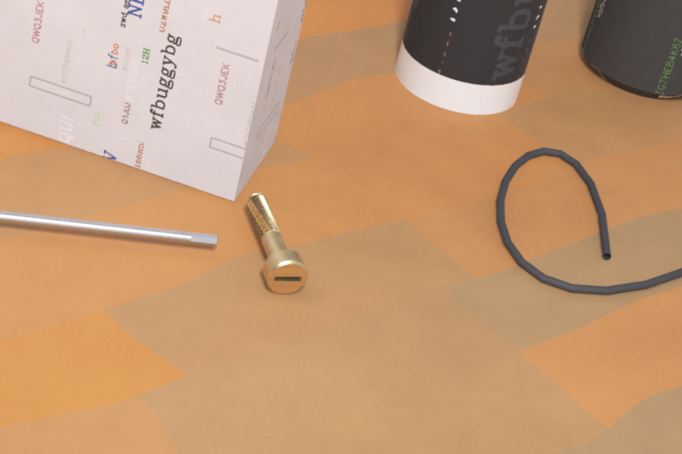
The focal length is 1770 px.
Query: Compared with the point at column 431, row 18, is the bolt near column 280, row 259 closer to the camera? Reply YES or NO.
Result: YES.
Query: What's the camera's distance to the point at column 227, row 86? (in mm)
Result: Its depth is about 655 millimeters.
Query: Looking at this photo, what's the depth of the point at column 84, row 149? (in mm)
Result: 686 millimeters from the camera.
Query: From the bolt near column 280, row 259, how far is the point at column 40, row 288? (in mm)
Result: I get 85 millimeters.
Query: What's the camera depth reading for the point at column 40, row 288? (in mm)
Result: It's 609 millimeters away.
Query: How far does the camera sit from the point at column 149, row 146? (in mm)
Result: Depth: 677 millimeters.
Query: Tell me the distance between the camera and the point at column 121, row 133. (in mm)
Result: It's about 678 millimeters away.
Query: Depth reading at the point at column 258, row 83? (in mm)
Result: 651 millimeters from the camera.
